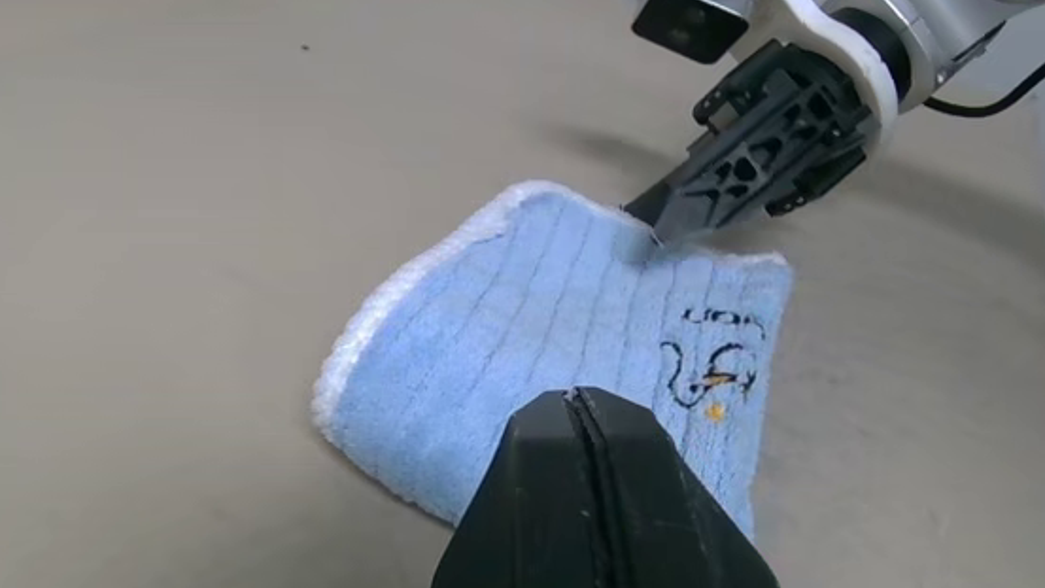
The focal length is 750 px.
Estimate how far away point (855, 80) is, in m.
0.273
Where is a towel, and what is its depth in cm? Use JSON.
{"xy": [552, 294], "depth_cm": 26.8}
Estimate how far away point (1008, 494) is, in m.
0.249
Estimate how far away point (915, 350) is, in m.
0.303
